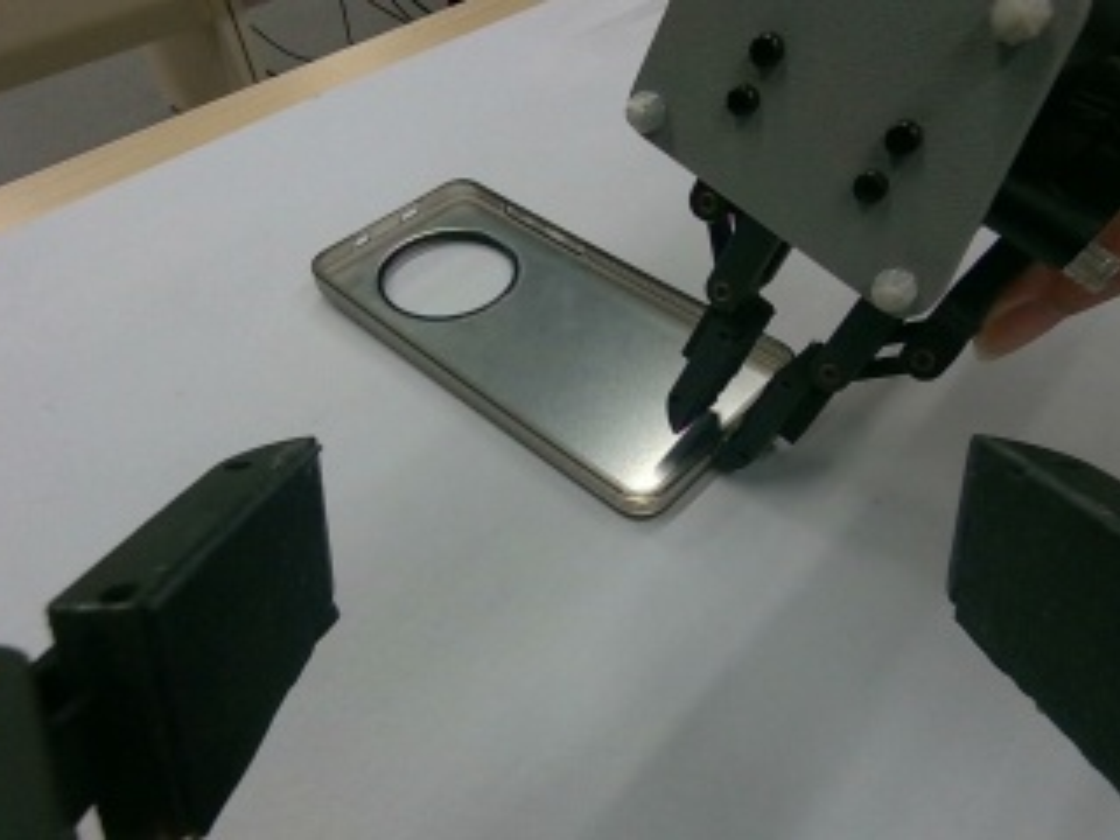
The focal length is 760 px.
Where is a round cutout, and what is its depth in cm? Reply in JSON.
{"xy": [449, 274], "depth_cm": 29.5}
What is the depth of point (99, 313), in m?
0.287
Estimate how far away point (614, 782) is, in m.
0.164
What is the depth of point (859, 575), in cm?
19.7
